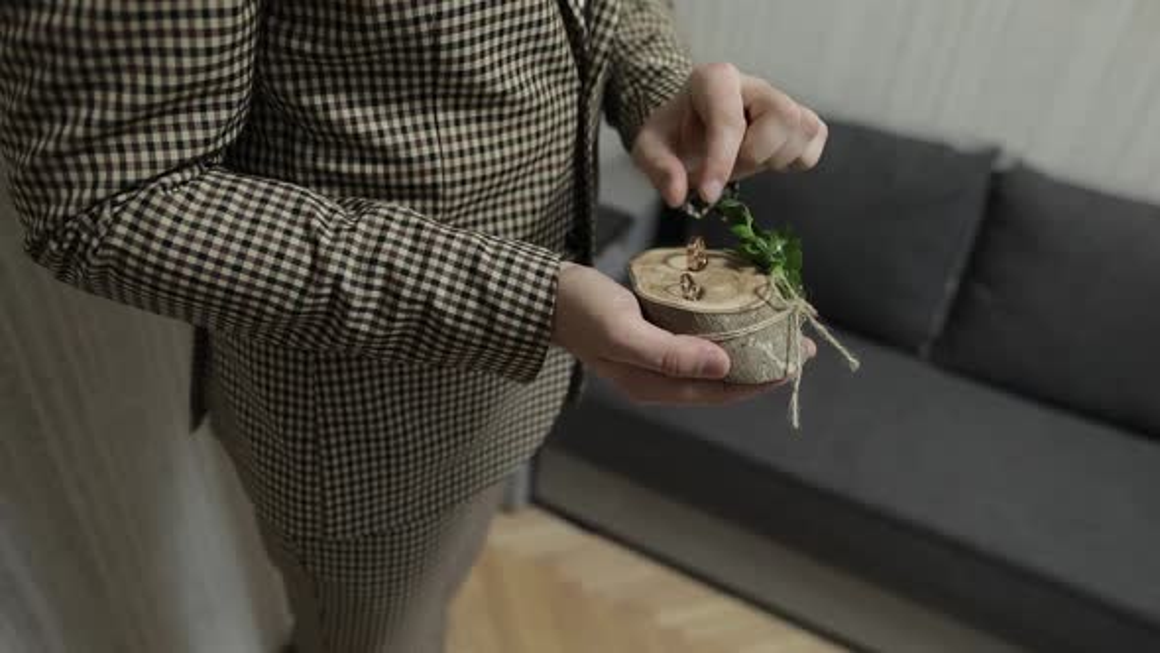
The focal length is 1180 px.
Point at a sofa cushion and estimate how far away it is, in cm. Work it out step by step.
Location: (877, 229)
Edges: (689, 221), (968, 244)
Span in the image = sqrt((968 - 689)**2 + (244 - 221)**2) = 280 px
Real span ~ 52.0 cm
Distance = focal length * real span / span in the image = 1180 * 52.0 / 280 = 219.1 cm
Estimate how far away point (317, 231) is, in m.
0.903
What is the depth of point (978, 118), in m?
2.230
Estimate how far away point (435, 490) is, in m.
1.205
